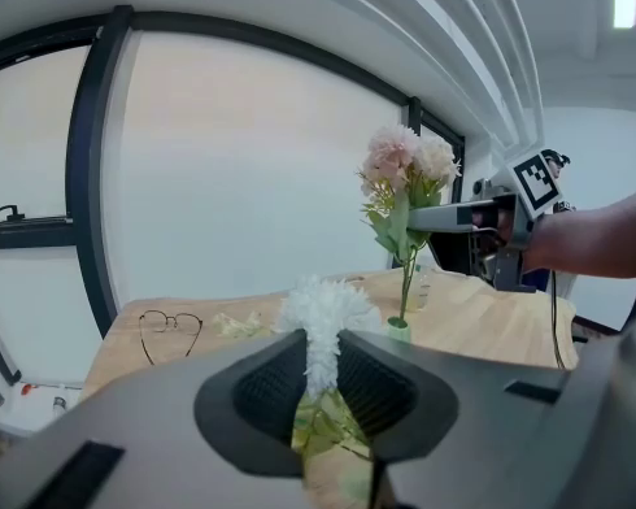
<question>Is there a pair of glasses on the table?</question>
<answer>Yes, a pair of thin-framed glasses is lying on the table.</answer>
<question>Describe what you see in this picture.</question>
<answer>Your gripper holds a white flower over a wooden table with a pair of glasses on it, while a person's arm with another gripper device reaches toward pale pink flowers near a large window area.</answer>
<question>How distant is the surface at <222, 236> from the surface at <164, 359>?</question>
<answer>61.2 centimetres.</answer>
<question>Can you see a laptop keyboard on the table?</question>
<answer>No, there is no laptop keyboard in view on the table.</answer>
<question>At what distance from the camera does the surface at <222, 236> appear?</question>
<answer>80.4 centimetres.</answer>
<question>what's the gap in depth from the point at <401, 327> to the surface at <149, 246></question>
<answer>40.7 centimetres.</answer>
